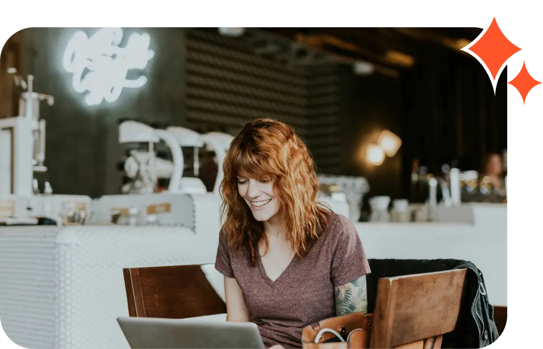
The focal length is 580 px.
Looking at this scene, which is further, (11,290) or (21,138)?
(21,138)

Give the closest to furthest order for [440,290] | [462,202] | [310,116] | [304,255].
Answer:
[440,290]
[304,255]
[462,202]
[310,116]

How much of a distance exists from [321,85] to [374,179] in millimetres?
1746

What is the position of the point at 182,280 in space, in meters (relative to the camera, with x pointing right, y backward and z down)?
(-0.28, -1.86, 0.34)

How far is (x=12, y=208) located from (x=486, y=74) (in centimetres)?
739

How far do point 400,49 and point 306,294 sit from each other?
7395 mm

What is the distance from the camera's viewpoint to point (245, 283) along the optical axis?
1.83 meters

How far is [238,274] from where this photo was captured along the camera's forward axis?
1857 mm

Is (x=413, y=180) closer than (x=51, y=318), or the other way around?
(x=51, y=318)

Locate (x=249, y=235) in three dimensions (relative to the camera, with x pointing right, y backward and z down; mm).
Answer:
(-71, -1902, 199)

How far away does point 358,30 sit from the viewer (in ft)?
25.6

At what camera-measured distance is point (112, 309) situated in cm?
210

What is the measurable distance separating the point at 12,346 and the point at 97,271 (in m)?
0.43

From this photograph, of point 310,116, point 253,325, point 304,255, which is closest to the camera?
point 253,325

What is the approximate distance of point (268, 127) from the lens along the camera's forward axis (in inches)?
70.6

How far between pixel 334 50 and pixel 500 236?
5240 millimetres

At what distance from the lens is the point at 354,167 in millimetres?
9297

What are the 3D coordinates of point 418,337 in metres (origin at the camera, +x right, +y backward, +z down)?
(0.35, -1.39, 0.39)

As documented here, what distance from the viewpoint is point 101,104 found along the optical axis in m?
5.98

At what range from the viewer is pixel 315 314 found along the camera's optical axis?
5.79ft

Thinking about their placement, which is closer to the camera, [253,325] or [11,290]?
[253,325]

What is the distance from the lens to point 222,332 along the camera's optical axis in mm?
1226

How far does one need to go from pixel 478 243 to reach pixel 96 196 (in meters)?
3.83
